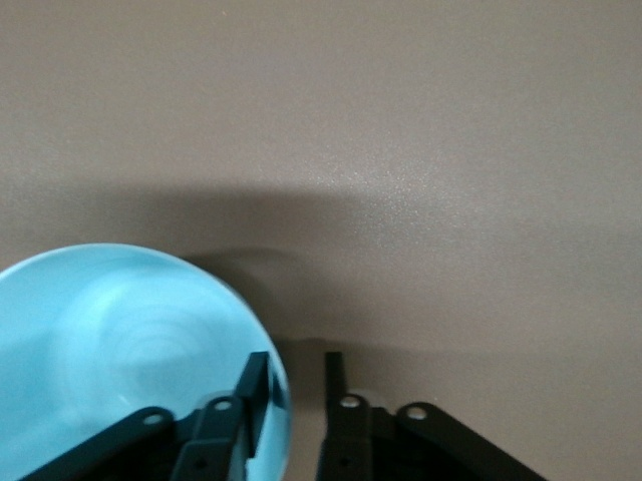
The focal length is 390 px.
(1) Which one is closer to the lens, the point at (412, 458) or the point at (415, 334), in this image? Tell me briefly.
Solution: The point at (412, 458), it seems.
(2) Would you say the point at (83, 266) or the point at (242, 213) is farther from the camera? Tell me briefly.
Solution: It's the point at (242, 213).
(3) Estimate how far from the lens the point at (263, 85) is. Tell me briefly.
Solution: Maybe 17.0 cm.
